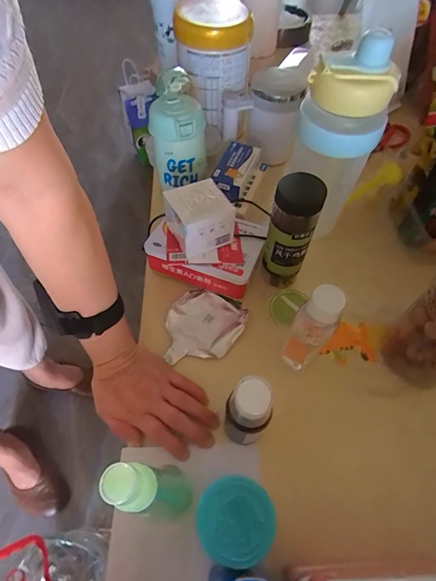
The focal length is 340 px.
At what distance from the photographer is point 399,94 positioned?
24.52 inches

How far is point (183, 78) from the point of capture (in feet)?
1.347

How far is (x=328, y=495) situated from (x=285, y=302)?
0.764ft

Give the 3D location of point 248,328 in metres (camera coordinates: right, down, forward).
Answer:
(0.042, 0.052, 0.470)

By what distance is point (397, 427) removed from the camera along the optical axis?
38.8 centimetres

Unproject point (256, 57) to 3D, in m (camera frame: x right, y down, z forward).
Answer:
(0.077, -0.461, 0.668)

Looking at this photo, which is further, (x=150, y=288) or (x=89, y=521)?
(x=89, y=521)

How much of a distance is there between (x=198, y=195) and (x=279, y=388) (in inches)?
10.44

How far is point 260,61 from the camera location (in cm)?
66.2

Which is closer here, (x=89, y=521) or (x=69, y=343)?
(x=89, y=521)

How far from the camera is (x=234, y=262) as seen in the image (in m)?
0.439

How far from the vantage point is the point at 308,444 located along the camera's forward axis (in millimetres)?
417

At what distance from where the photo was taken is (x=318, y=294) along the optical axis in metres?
0.306

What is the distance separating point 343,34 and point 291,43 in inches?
4.26

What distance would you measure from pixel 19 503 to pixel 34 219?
774 millimetres

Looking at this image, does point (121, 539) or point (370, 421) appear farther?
point (370, 421)

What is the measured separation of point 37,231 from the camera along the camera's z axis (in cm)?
26.7

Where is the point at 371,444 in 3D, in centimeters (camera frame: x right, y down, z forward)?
(17.8, 17.8, 39.2)

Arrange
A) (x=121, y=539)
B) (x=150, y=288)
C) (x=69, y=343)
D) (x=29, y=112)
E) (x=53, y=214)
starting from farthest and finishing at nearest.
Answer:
(x=69, y=343), (x=150, y=288), (x=121, y=539), (x=53, y=214), (x=29, y=112)

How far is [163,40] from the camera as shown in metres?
0.645

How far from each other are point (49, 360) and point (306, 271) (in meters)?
0.695

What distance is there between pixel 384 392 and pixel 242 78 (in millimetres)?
512

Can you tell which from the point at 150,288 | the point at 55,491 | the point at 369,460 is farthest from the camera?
the point at 55,491
